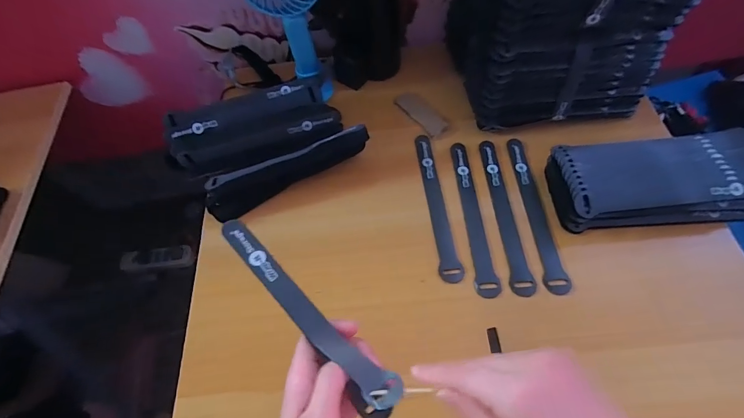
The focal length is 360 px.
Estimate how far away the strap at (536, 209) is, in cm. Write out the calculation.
Edges: (507, 141), (561, 294)
Physical span ≈ 18.7 cm
Apparent span = √((561 - 507)² + (294 - 141)²) = 162 px
Depth = focal length · physical span / apparent span = 360 · 18.7 / 162 = 41.6 cm
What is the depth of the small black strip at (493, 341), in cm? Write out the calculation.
Edges: (490, 327), (497, 353)
Physical span ≈ 2.6 cm
Apparent span = √((497 - 490)² + (353 - 327)²) = 27 px
Depth = focal length · physical span / apparent span = 360 · 2.6 / 27 = 34.7 cm
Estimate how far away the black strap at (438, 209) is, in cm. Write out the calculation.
Edges: (416, 137), (454, 283)
Physical span ≈ 18.2 cm
Apparent span = √((454 - 416)² + (283 - 137)²) = 151 px
Depth = focal length · physical span / apparent span = 360 · 18.2 / 151 = 43.4 cm
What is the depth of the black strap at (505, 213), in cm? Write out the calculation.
Edges: (480, 143), (526, 297)
Physical span ≈ 18.7 cm
Apparent span = √((526 - 480)² + (297 - 143)²) = 161 px
Depth = focal length · physical span / apparent span = 360 · 18.7 / 161 = 41.8 cm
